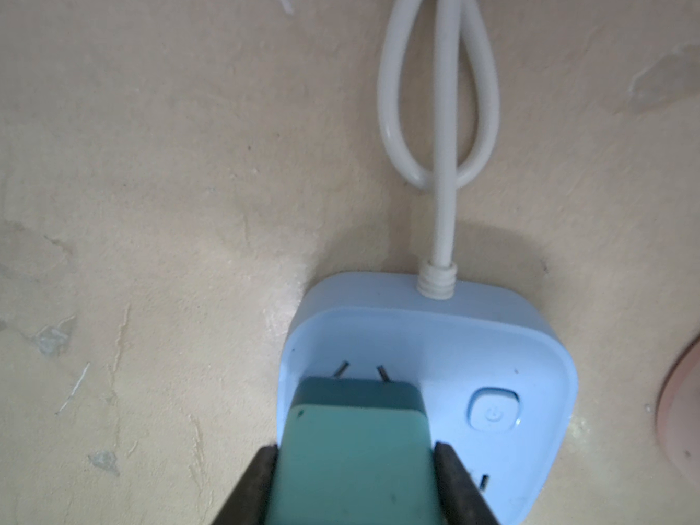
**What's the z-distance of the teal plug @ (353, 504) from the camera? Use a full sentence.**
The scene depth at the teal plug @ (353, 504) is 0.075 meters.

